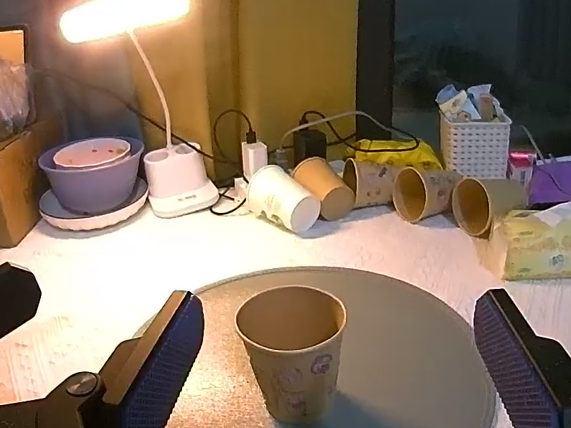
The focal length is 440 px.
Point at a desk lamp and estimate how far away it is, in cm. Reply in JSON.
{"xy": [174, 170], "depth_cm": 62.3}
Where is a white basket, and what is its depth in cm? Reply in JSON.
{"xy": [473, 148], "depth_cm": 63.2}
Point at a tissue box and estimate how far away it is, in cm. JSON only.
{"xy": [525, 249], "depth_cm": 42.9}
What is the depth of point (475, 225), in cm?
54.6
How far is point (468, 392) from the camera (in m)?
0.305
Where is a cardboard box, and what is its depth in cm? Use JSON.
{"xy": [3, 181], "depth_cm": 45.3}
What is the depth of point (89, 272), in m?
0.452
